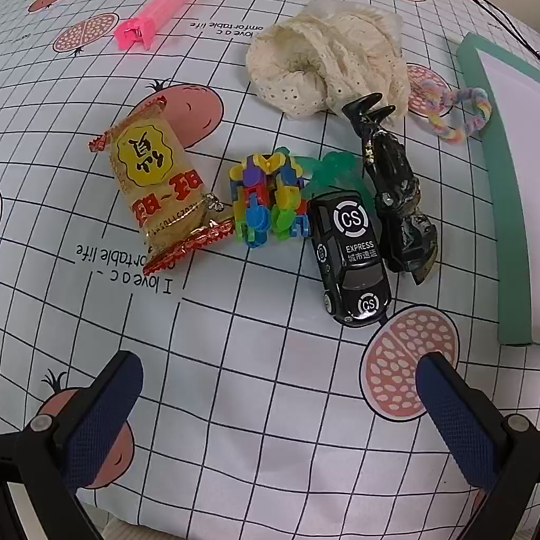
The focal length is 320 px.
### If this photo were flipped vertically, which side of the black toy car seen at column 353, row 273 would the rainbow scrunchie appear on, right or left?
right

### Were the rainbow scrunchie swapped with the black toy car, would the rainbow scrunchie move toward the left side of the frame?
yes

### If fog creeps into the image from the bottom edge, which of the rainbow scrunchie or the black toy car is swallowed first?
the black toy car

